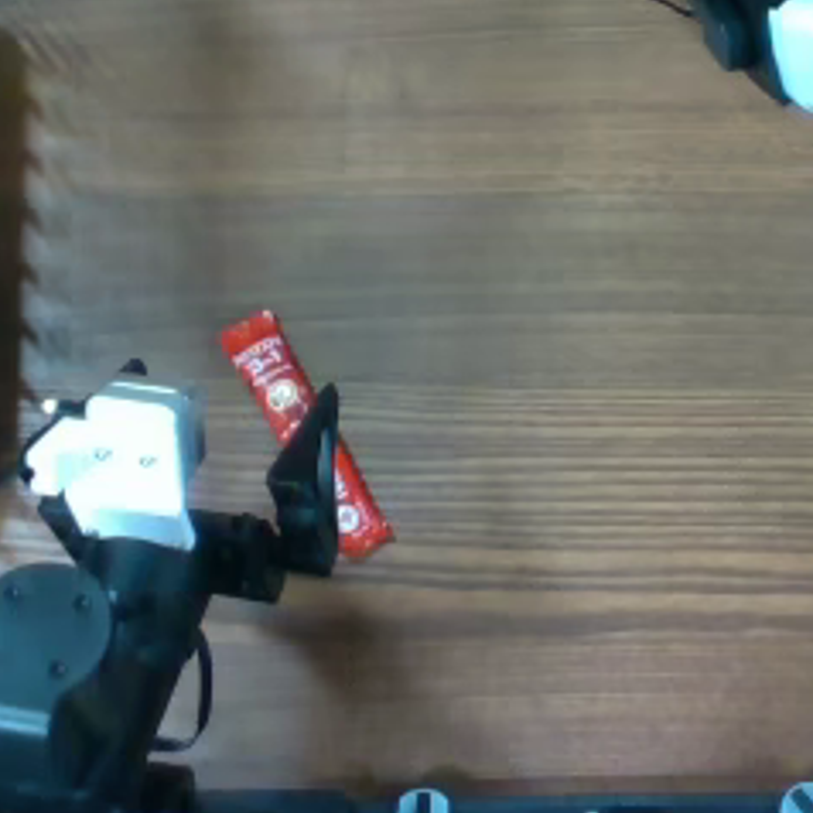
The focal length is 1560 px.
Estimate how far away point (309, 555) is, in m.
0.729
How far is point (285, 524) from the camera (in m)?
0.708
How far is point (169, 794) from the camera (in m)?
0.698
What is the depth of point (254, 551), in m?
0.691
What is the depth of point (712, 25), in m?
0.762
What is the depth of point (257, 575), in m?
0.709
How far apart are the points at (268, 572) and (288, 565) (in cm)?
3.1
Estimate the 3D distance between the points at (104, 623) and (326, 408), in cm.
18.8
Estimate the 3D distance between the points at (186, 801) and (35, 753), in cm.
15.7
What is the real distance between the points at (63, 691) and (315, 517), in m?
0.157
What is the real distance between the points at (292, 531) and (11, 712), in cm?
16.8
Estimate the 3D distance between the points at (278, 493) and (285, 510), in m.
0.015
